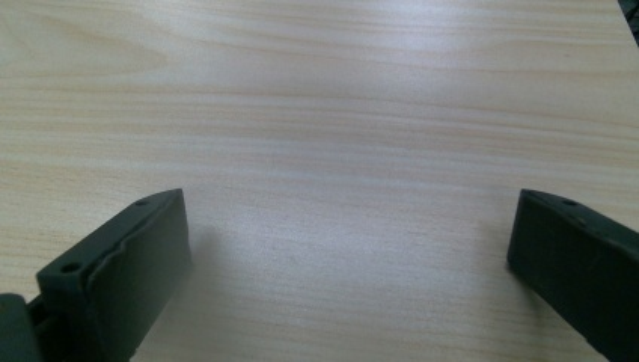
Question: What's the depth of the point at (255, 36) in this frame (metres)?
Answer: Roughly 0.142 metres from the viewpoint.

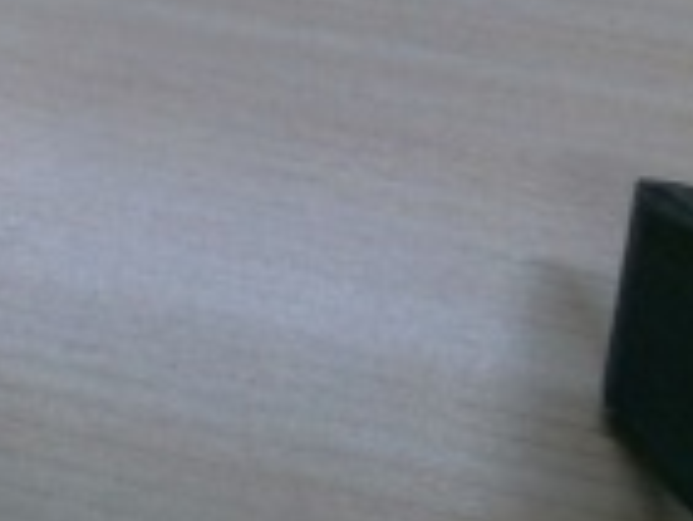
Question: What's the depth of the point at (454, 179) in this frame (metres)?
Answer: Roughly 0.123 metres from the viewpoint.

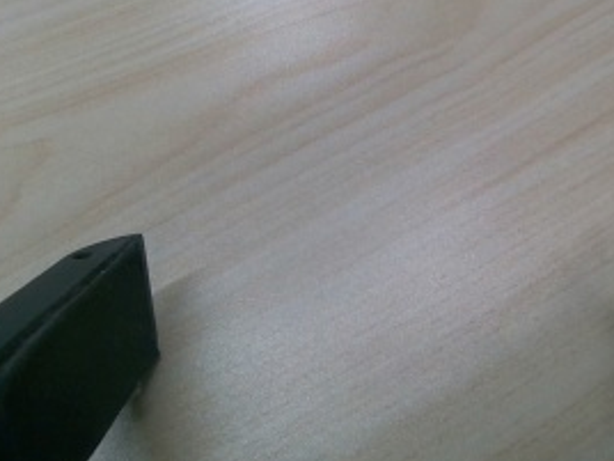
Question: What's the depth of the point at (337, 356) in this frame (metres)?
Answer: Roughly 0.109 metres from the viewpoint.

